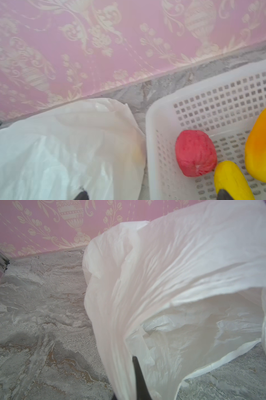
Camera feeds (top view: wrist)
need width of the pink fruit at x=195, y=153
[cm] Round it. About 6 cm, judging by the image.
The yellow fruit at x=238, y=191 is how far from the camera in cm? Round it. It's about 25 cm away.
